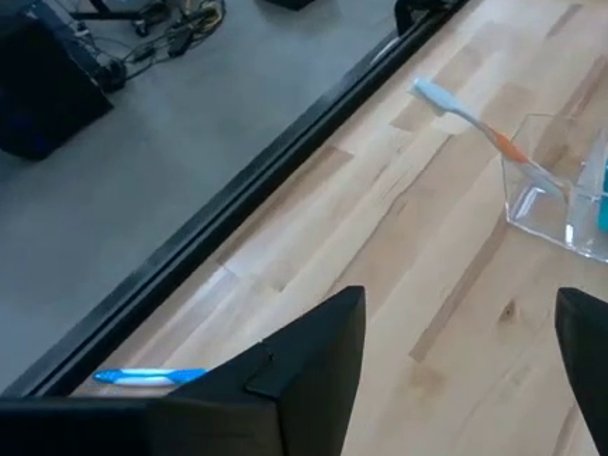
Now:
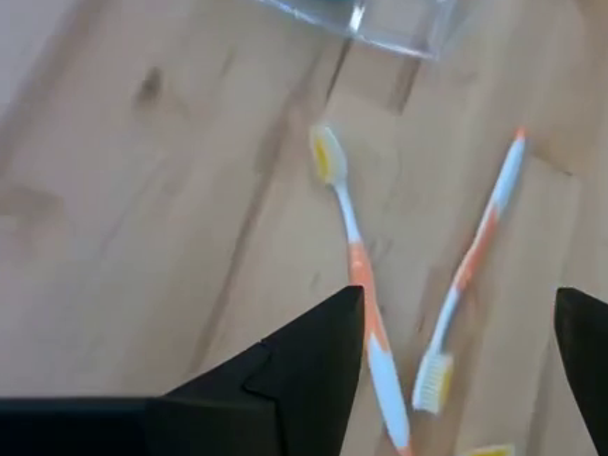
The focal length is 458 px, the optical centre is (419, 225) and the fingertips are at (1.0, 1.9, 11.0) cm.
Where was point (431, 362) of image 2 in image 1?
out of view
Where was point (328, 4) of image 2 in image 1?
out of view
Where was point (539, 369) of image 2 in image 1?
out of view
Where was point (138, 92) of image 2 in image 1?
[501, 315]
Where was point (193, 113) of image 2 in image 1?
[535, 329]
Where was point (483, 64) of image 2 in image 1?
out of view
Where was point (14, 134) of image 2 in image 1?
[432, 336]
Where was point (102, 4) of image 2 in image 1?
[487, 261]
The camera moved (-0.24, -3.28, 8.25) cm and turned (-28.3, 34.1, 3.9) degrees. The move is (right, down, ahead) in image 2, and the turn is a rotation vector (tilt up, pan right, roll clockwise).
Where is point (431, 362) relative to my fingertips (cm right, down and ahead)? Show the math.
In image 1: out of view, so can't triangulate
Estimated depth ≈ 24.9 cm
Right of the camera = (x − centre x) × depth ÷ focal length = (431 − 419) × 24.9 ÷ 458 = 0.7 cm
Down from the camera = (y − centre y) × depth ÷ focal length = (362 − 225) × 24.9 ÷ 458 = 7.4 cm
From the fingertips = (right, down, depth) − fingertips = (0.7, 7.4, 24.9) − (1.0, 1.9, 11.0) = (-0.3, 5.5, 13.9) cm
Would the fingertips close on that exact spot? no
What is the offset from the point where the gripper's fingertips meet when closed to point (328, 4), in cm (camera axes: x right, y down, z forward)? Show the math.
In image 1: out of view, so can't triangulate
Estimated depth ≈ 27.0 cm
Right of the camera = (x − centre x) × depth ÷ focal length = (328 − 419) × 27.0 ÷ 458 = -5.4 cm
Down from the camera = (y − centre y) × depth ÷ focal length = (4 − 225) × 27.0 ÷ 458 = -13.0 cm
From the fingertips = (right, down, depth) − fingertips = (-5.4, -13.0, 27.0) − (1.0, 1.9, 11.0) = (-6.4, -14.9, 16.0) cm
Would the fingertips close on that exact spot? no
